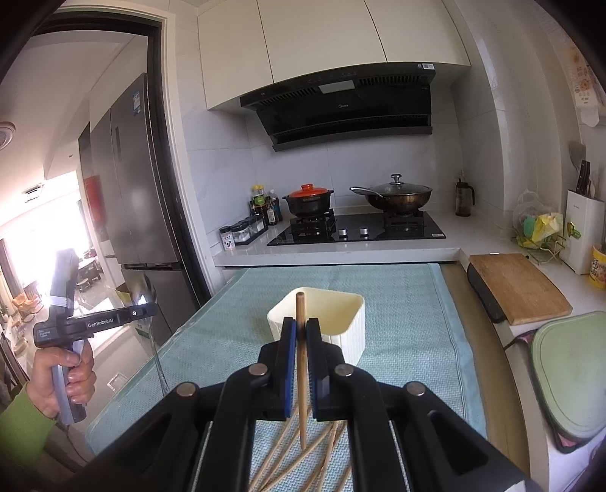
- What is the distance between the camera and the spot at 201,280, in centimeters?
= 104.8
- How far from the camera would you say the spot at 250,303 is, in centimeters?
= 73.0
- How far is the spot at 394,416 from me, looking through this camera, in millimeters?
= 65
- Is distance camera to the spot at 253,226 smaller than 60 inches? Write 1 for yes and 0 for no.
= 1
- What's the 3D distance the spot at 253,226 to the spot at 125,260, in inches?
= 40.4
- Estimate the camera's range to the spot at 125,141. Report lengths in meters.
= 0.885
